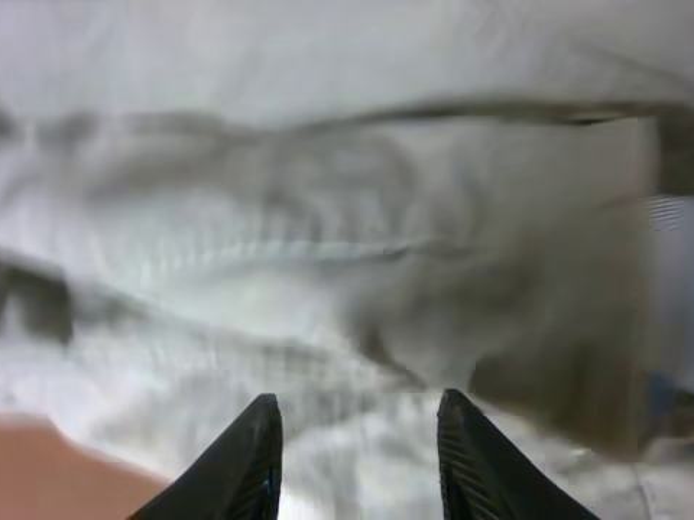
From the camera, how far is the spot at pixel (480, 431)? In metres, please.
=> Somewhere near 0.074m.
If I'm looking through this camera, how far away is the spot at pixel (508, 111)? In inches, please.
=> Depth: 6.5in.
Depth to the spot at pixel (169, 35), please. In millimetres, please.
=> Roughly 262mm.
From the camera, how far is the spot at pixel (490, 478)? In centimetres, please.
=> 6.1cm.
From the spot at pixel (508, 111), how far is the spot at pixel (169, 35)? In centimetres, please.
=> roughly 19.8cm
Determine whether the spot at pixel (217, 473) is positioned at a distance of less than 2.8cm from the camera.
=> Nope.
